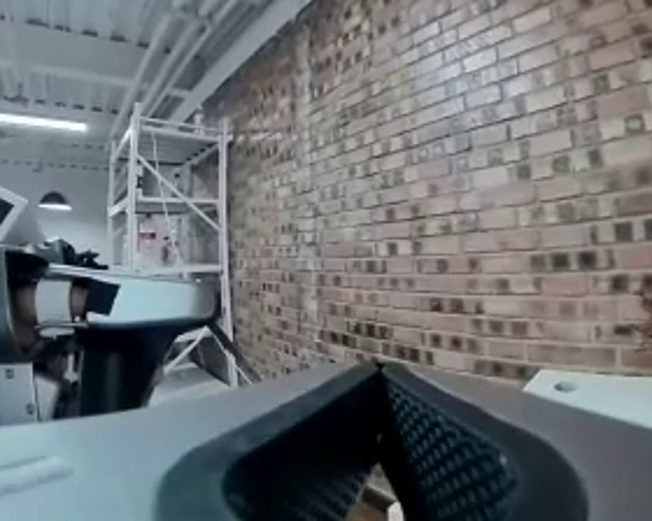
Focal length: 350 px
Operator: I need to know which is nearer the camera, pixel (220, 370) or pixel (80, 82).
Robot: pixel (220, 370)
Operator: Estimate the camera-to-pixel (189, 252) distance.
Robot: roughly 288 centimeters
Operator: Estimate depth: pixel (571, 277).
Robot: roughly 74 centimeters
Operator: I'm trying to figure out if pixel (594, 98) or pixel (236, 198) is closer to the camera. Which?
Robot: pixel (594, 98)
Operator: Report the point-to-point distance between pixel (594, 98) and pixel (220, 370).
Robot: roughly 261 centimeters
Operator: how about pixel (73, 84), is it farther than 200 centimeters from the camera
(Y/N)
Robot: Y
